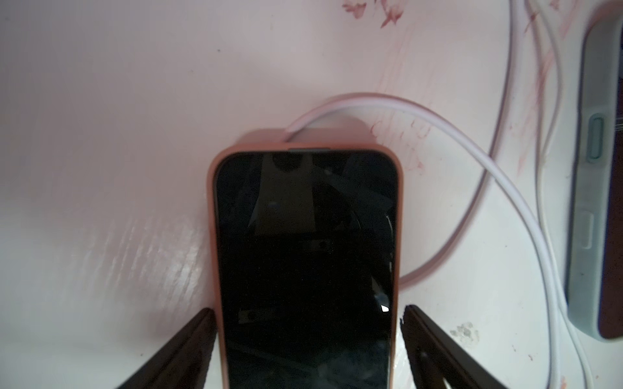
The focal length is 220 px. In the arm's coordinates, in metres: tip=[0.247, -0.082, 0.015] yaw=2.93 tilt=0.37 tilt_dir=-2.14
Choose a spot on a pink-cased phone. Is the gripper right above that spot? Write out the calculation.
Pink-cased phone: at (305, 269)
Where the gripper would land: (309, 316)
Offset right in the picture ≈ -0.002 m
Offset up in the picture ≈ 0.022 m
Picture right, in the arm's axes = (cos(yaw), sin(yaw)) = (cos(2.93), sin(2.93)) = (-0.978, 0.210)
Picture up, in the arm's axes = (-sin(yaw), cos(yaw)) = (-0.210, -0.978)
Move = offset right × picture right + offset up × picture up = -0.002 × (-0.978, 0.210) + 0.022 × (-0.210, -0.978) = (-0.003, -0.022) m
Target = tip + move = (0.247, -0.082) + (-0.003, -0.022) = (0.244, -0.104) m
Distance to move = √((-0.003)² + (-0.022)²) = 0.022 m
Lined up (within 0.02 m)? 0.022 ≥ 0.02, so no
